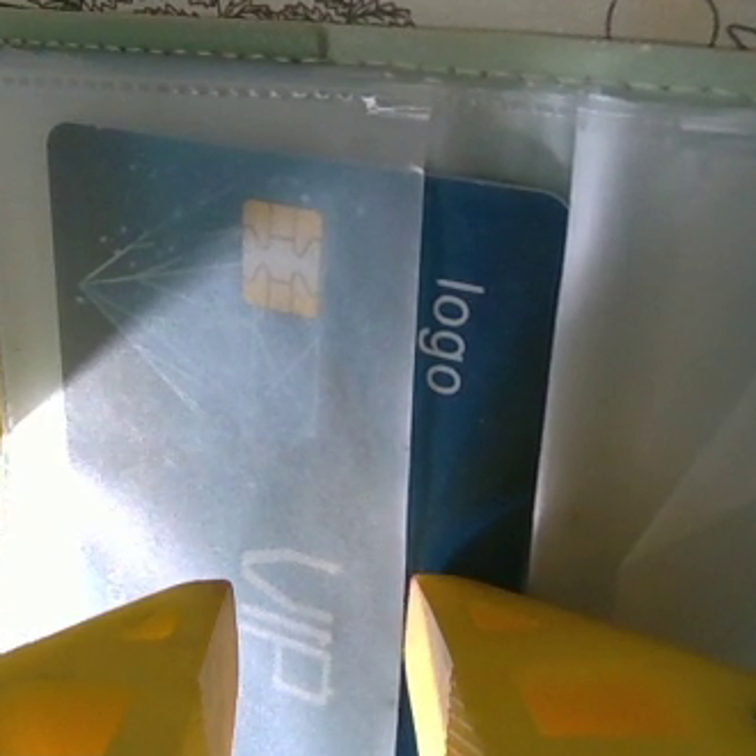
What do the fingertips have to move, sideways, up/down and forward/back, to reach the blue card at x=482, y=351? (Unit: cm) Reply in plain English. Should be 1.4 centimeters to the right, 3.0 centimeters up and 0.3 centimeters forward.
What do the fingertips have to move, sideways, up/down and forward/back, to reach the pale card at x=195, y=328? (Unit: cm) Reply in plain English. Should be 1.4 centimeters to the left, 2.4 centimeters up and 1.9 centimeters forward.
